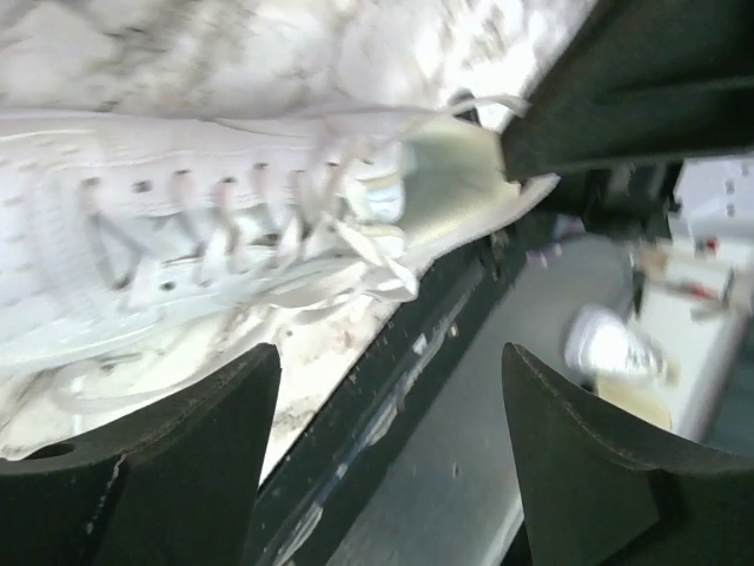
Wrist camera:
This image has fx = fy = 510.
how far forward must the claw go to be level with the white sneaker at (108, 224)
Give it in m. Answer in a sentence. Counting only the direction the gripper points, the white sneaker at (108, 224) is ahead of the jaw tips by 0.044 m.
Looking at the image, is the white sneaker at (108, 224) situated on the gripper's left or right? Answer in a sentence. The white sneaker at (108, 224) lies to the gripper's left.
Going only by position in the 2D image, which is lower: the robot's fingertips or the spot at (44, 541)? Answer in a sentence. In the 2D image, the spot at (44, 541) appears lower than the robot's fingertips.
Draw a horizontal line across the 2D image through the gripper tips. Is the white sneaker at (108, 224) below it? No.
